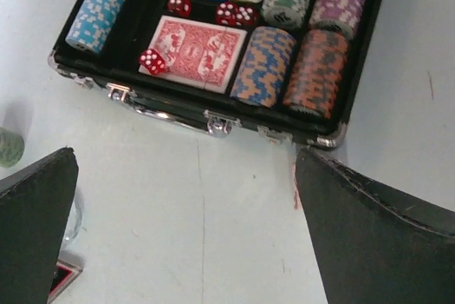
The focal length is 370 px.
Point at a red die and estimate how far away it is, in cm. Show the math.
Location: (151, 59)
Endpoints: (143, 52), (163, 71)
Span in the image = √((163 - 143)² + (71 - 52)²) = 28 px
Real span ≈ 2.6 cm
Distance from the camera = focal length · real span / span in the image = 370 · 2.6 / 28 = 34.4 cm
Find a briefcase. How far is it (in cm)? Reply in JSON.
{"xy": [217, 31], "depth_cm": 35.4}
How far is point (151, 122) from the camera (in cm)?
37.8
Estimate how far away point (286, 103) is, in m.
0.298
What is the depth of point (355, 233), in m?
0.096
